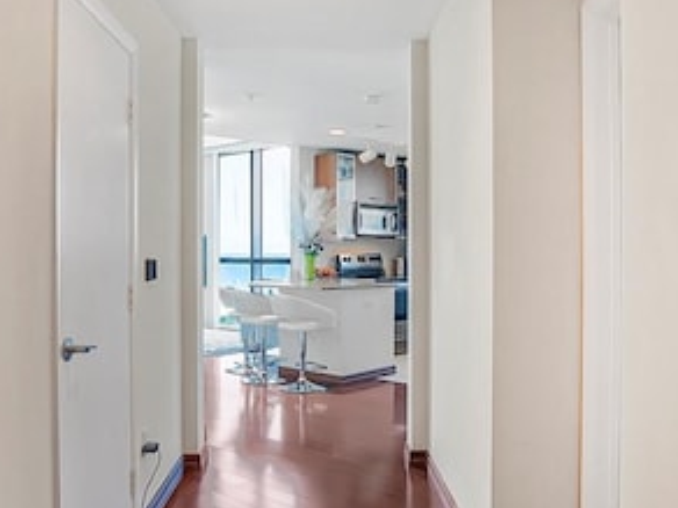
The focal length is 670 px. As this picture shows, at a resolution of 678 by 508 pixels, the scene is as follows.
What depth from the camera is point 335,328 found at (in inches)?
250

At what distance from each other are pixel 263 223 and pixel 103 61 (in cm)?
760

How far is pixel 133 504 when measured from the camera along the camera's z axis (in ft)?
9.17

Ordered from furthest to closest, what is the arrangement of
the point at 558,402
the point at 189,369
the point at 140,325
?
1. the point at 189,369
2. the point at 140,325
3. the point at 558,402

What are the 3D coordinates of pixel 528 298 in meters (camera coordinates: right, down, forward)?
(0.70, 0.17, 2.48)

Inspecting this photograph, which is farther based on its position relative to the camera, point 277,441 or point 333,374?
point 333,374

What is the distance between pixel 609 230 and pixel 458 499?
56.5 inches

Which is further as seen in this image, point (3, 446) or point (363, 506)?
point (363, 506)

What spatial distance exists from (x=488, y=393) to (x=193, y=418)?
203 centimetres

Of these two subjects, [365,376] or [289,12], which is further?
[365,376]

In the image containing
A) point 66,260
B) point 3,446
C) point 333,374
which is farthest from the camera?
point 333,374

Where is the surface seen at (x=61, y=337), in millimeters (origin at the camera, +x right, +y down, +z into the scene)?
(-841, 256, 2048)

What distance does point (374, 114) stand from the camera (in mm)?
6734

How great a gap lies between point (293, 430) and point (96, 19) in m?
3.21

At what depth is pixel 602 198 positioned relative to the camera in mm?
2421

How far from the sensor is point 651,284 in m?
1.26

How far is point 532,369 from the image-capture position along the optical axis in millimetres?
2487

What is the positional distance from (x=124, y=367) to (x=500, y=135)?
1.72m

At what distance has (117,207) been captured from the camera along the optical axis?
2.61 meters

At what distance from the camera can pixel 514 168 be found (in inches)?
97.3

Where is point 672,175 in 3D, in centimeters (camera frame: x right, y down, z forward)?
(59, -14, 119)

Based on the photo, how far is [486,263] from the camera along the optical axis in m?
2.60

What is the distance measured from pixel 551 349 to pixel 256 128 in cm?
559
